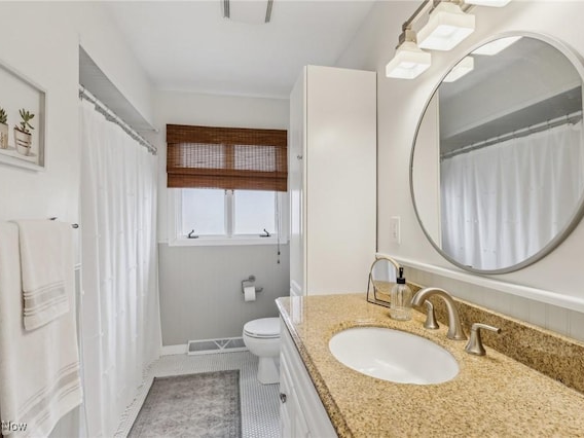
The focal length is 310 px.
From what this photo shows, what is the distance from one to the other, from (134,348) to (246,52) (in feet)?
7.41

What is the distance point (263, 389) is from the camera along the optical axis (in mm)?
2296

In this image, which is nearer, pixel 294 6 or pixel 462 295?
pixel 462 295

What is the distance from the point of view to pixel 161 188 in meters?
2.90

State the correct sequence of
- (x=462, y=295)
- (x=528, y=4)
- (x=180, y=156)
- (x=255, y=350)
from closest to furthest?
(x=528, y=4)
(x=462, y=295)
(x=255, y=350)
(x=180, y=156)

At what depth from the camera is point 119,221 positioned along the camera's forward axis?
199 cm

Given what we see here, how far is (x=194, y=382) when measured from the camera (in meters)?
2.40

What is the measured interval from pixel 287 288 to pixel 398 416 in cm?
250

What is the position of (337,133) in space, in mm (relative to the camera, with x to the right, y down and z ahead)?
(249, -465, 1664)

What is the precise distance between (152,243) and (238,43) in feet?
5.77

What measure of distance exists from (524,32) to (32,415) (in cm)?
182

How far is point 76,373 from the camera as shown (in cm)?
116

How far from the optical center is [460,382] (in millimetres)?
718

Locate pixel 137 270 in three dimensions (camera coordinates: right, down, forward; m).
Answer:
(-1.15, 0.39, 2.32)

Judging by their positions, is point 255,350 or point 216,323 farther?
point 216,323

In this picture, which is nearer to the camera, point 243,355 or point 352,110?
point 352,110

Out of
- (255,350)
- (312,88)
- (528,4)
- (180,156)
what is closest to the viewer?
(528,4)

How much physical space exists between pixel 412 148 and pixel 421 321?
2.39 ft

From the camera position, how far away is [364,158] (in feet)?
5.54

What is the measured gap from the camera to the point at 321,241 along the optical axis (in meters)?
1.65

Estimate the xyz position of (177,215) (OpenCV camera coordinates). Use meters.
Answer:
(-1.10, -0.03, 2.97)

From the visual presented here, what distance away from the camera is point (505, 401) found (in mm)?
643

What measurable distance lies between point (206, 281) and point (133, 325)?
2.67 feet
